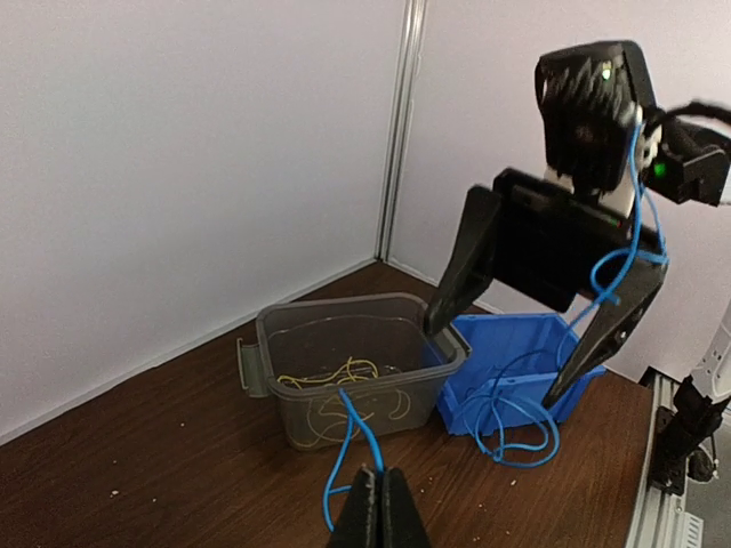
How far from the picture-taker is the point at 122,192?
17.15 inches

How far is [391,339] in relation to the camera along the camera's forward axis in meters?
0.586

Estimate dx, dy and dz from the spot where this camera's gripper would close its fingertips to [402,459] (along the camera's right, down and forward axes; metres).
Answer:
(0.035, 0.173, 0.372)

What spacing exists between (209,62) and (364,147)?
0.412 m

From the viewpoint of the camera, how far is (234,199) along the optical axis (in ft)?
1.953

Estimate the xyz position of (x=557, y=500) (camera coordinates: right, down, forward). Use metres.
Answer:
(0.241, 0.283, 0.414)

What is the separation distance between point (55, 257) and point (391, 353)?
512 mm

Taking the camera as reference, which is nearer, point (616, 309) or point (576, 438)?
point (616, 309)

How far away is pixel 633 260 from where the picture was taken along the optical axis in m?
0.146

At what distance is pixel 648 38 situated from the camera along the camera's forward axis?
0.464 m

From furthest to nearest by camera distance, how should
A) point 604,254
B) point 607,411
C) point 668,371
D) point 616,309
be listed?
point 668,371 > point 607,411 > point 604,254 > point 616,309

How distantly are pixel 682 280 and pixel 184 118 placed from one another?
89.2cm

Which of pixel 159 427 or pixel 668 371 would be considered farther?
pixel 668 371

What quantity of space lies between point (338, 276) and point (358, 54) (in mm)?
490

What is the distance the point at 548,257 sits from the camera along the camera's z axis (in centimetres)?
20.0

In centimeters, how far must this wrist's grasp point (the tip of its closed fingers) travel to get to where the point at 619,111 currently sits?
14.7

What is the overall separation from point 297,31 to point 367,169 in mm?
362

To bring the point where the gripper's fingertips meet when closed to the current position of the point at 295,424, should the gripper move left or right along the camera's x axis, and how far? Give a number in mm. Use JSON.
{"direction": "left", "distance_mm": 94}

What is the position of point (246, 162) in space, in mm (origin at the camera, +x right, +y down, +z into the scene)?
(-211, -202, 584)

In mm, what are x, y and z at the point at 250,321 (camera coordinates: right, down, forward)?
(-230, 65, 684)

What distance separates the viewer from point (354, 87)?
2.299 feet

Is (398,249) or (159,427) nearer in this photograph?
(159,427)

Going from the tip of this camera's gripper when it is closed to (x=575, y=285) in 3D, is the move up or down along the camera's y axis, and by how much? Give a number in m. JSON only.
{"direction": "up", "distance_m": 0.053}

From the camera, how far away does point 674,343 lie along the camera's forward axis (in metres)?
0.612

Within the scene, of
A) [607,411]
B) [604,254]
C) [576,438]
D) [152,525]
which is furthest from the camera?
[607,411]

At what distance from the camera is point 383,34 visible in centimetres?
69.0

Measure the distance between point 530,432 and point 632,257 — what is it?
0.458 metres
